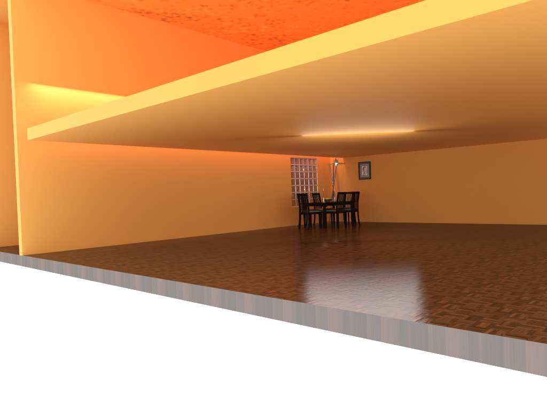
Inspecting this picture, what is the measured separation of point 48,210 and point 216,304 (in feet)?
15.2

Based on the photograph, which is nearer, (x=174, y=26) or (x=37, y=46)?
(x=37, y=46)

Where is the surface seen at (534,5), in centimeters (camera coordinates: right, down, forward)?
(133, -102, 242)

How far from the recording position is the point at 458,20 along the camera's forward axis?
2.60 m

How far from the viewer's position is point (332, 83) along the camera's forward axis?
157 inches

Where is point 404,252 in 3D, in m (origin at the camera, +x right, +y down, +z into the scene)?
(1.66, 0.61, 6.00)

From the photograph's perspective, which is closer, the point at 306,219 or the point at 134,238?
the point at 134,238

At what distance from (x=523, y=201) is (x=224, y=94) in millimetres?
7861

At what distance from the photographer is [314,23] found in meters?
9.50

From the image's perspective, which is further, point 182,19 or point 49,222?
point 182,19

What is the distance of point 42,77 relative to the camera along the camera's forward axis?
747 centimetres

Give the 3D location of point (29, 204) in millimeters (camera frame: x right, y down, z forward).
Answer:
(-3768, -12, 7304)

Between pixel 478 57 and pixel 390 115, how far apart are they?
2.42 metres

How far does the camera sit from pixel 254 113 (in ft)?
17.5

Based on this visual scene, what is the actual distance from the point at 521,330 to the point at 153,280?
3369mm

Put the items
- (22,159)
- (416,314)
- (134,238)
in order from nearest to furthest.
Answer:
(416,314) < (22,159) < (134,238)

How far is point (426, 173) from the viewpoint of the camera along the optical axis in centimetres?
1114

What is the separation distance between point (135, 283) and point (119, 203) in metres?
3.72

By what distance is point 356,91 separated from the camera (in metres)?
4.35

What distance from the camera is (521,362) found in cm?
245

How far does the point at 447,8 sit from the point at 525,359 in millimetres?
1933

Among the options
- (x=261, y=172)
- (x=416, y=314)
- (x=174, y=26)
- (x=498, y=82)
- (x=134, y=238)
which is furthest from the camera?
(x=261, y=172)

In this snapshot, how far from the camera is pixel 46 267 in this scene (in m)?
6.61
